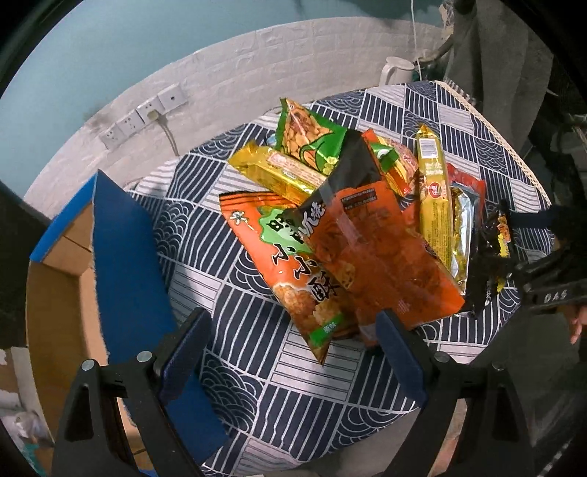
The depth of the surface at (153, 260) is 0.23 m.
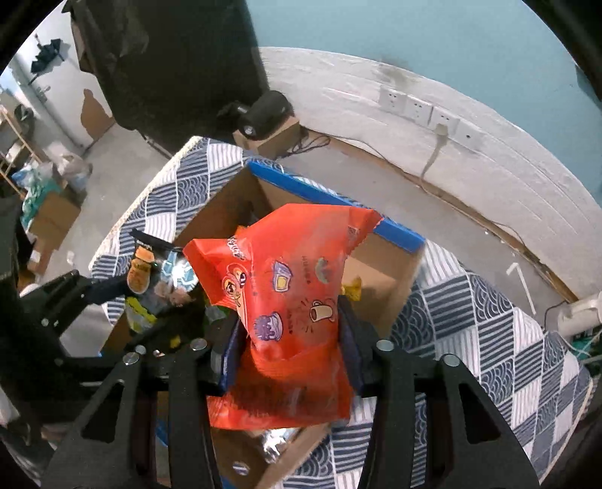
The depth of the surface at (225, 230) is 0.29 m.
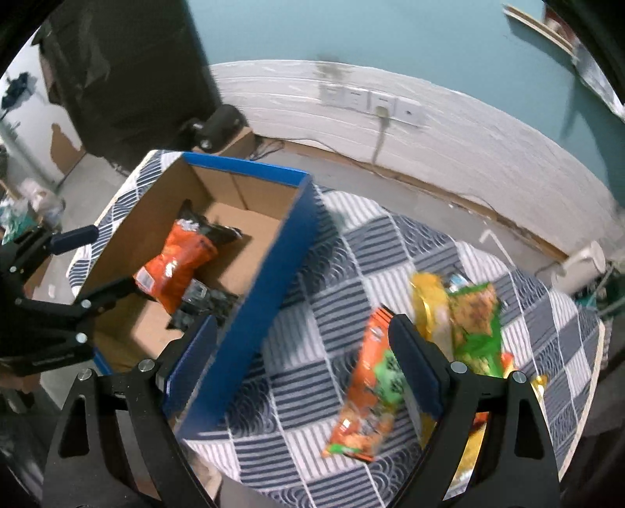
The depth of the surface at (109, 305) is 0.12 m.
